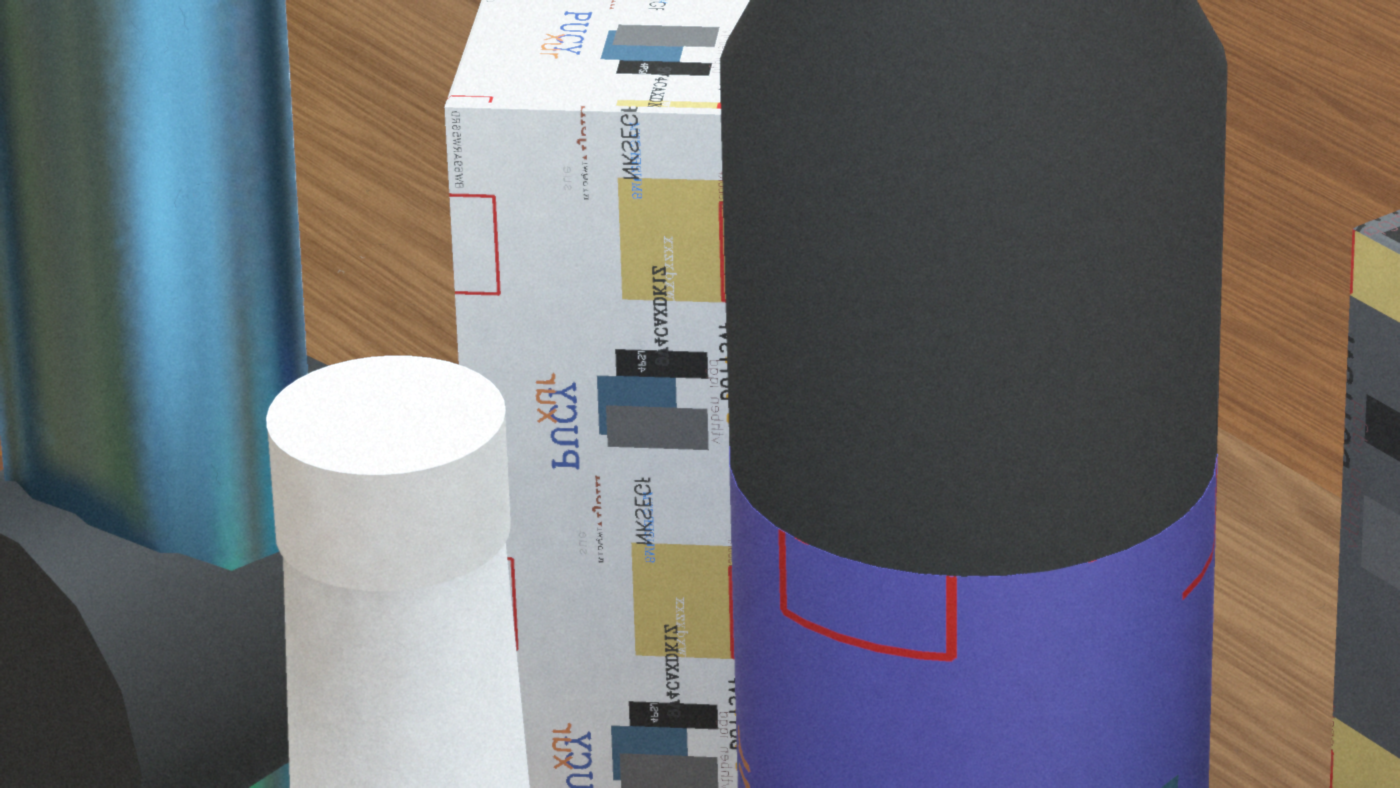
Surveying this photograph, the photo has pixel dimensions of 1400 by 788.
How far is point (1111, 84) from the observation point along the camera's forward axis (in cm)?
86.6

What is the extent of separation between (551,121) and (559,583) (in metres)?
0.108

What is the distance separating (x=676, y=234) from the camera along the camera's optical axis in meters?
1.039

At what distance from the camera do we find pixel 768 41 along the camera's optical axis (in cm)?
88.2

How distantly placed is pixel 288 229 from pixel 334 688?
6.12 inches

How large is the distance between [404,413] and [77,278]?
14.5 centimetres

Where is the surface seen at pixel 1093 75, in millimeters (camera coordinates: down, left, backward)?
(-53, -66, -865)

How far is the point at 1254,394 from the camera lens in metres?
3.076

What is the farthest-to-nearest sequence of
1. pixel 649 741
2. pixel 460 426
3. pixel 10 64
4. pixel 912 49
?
pixel 649 741 > pixel 912 49 > pixel 10 64 > pixel 460 426

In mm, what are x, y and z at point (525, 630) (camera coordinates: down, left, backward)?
(50, 37, -1089)

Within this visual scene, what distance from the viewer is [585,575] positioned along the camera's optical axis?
108.1 centimetres

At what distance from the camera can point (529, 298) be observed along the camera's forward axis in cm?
105.0

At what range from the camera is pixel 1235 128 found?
3382 mm

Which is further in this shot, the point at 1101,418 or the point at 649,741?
the point at 649,741

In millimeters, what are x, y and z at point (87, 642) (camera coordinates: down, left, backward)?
(38, 94, -799)

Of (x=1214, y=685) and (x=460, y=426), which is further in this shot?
(x=1214, y=685)

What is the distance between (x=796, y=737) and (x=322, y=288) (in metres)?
0.419

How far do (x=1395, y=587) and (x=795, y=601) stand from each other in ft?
0.515

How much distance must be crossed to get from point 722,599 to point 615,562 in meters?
0.024

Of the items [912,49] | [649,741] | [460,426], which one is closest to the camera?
[460,426]

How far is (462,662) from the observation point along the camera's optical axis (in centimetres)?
65.9

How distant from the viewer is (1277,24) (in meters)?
3.517

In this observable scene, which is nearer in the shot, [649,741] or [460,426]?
[460,426]
